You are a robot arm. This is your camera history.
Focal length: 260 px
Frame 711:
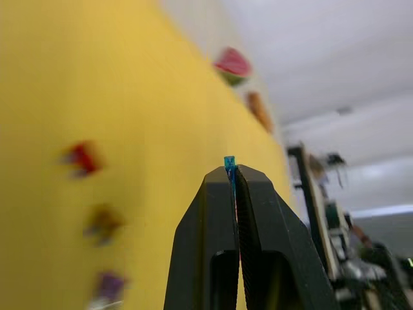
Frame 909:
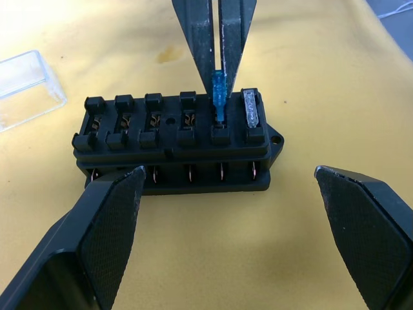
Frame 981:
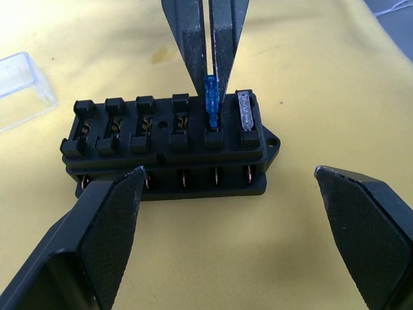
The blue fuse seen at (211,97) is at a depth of 96mm.
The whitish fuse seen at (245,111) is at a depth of 102mm.
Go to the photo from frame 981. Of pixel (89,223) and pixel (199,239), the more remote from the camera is pixel (199,239).
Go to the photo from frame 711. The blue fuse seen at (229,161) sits 101mm from the camera.
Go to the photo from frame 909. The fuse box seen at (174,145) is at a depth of 106mm.
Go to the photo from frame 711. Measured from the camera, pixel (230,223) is 64mm away.
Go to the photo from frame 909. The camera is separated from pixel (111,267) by 69mm.
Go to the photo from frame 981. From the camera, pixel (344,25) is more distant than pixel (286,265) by 82mm.
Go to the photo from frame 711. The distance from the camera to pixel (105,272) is 139mm.
